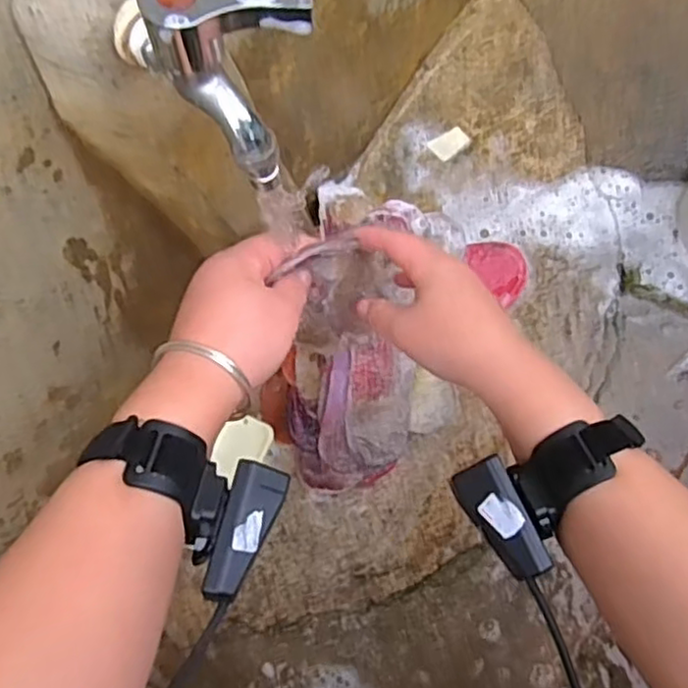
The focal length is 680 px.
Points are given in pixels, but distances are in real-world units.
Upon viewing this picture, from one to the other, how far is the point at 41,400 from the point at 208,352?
0.188m

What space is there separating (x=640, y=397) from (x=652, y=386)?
0.018 metres

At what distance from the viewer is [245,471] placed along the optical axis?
359 mm

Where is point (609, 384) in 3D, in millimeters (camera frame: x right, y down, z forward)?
(273, 41, 665)

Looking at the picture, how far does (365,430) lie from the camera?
2.145 feet

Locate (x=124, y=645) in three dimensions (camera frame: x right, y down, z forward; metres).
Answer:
(-0.088, 0.124, 0.286)

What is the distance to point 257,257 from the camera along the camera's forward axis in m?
0.410

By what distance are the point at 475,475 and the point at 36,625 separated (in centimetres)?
22.4

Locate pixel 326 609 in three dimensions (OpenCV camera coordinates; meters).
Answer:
(-0.014, 0.256, 0.651)

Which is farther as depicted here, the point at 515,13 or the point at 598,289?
the point at 515,13

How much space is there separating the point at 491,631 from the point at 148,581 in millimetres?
429

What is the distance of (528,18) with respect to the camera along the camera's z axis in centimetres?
76.6

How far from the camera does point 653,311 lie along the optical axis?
682 millimetres

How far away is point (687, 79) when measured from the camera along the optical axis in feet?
2.439

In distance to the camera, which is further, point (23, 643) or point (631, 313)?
point (631, 313)

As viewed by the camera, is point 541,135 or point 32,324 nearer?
point 32,324

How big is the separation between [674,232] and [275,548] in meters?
0.528

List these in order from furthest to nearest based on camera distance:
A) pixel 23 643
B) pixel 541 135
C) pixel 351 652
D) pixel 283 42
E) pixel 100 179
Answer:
pixel 541 135
pixel 351 652
pixel 283 42
pixel 100 179
pixel 23 643

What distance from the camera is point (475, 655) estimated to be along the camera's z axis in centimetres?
62.9

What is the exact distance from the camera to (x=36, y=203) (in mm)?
391

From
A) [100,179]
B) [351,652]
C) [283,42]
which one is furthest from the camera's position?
[351,652]

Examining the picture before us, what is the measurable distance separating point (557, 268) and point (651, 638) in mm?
450

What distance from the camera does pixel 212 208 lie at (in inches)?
18.84
